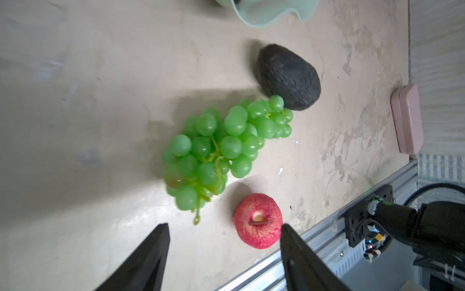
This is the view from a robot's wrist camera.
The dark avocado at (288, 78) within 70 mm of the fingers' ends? Nope
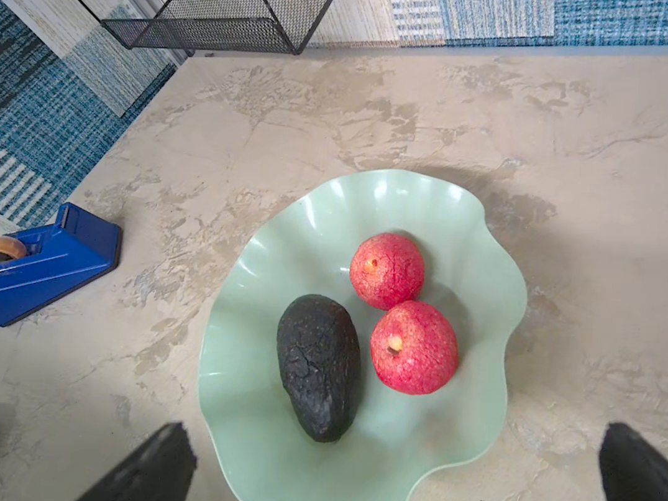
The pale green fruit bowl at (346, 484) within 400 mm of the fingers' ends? Yep
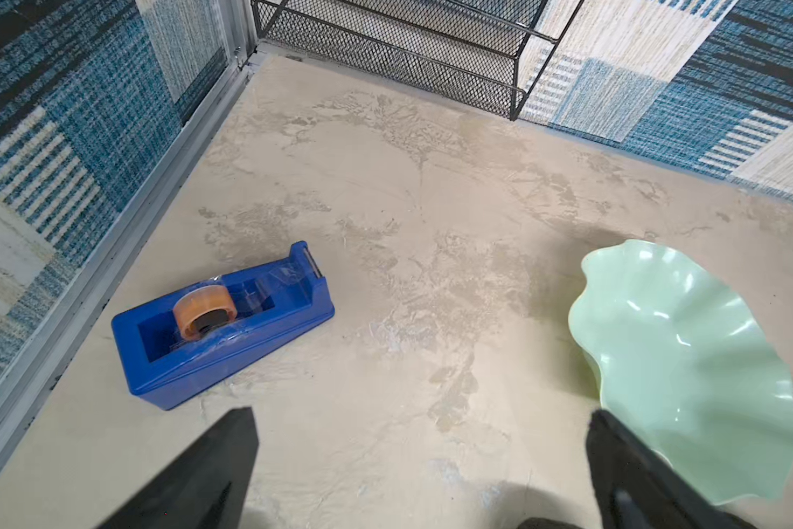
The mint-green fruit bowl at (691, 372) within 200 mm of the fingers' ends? Nope
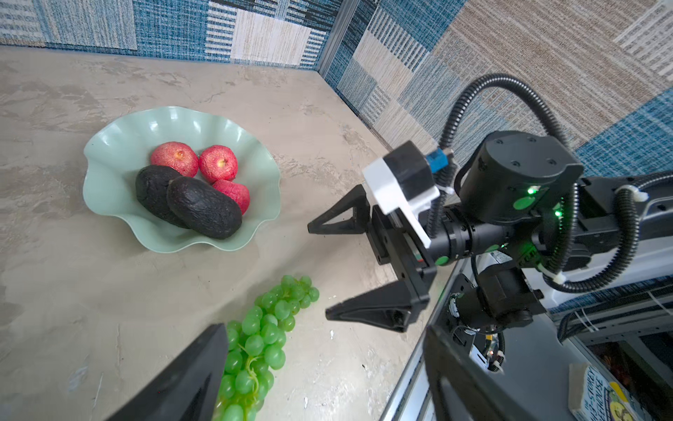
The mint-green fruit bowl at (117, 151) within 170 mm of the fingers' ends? Nope
